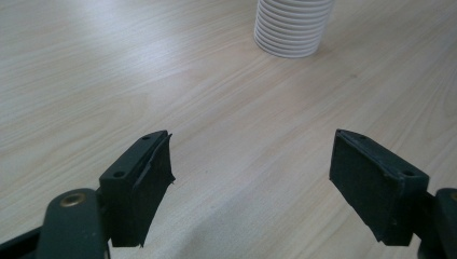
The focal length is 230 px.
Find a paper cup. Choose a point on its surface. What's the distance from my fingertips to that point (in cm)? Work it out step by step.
Where the fingertips would meet: pixel (248, 145), depth ≈ 11.4 cm
Paper cup: pixel (291, 19), depth ≈ 21.4 cm
Ahead = object depth − fingertip depth = 21.4 − 11.4 = 10.0 cm
Right of the fingertips ≈ 4.8 cm
Down from the fingertips ≈ -10.8 cm
Straight-line distance = √(ahead² + right² + down²) = √(10.0² + 4.8² + (-10.8)²) = 15.5 cm
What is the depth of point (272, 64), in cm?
23.7
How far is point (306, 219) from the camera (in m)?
0.14
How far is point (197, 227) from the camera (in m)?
0.14
